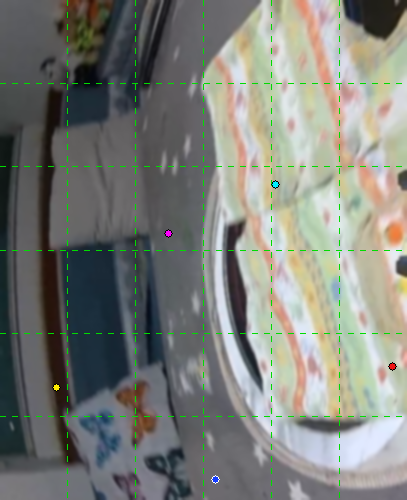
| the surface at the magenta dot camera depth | 0.567 m. |
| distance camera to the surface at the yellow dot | 2.075 m. |
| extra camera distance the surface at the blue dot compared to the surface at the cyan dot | 0.140 m. |
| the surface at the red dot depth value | 0.217 m. |
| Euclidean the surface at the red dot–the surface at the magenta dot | 0.389 m. |
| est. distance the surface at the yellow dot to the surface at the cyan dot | 2.069 m. |
